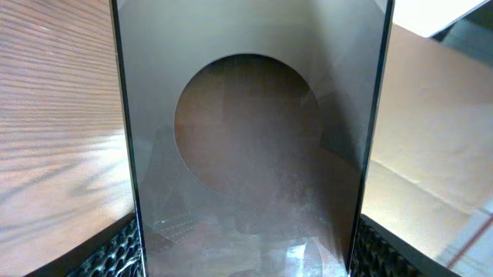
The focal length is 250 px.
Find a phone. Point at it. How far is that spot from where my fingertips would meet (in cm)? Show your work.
Where the fingertips would meet: pixel (246, 227), depth ≈ 9.5 cm
Phone: pixel (252, 73), depth ≈ 7.4 cm
Forward = object depth − fingertip depth = 7.4 − 9.5 = -2.1 cm
Right of the fingertips ≈ 0.2 cm
Down from the fingertips ≈ -5.3 cm
Total distance = √(forward² + right² + down²) = √((-2.1)² + 0.2² + (-5.3)²) = 5.7 cm
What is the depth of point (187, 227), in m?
0.090
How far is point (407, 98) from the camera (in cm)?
79.0
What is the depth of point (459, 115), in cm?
75.5
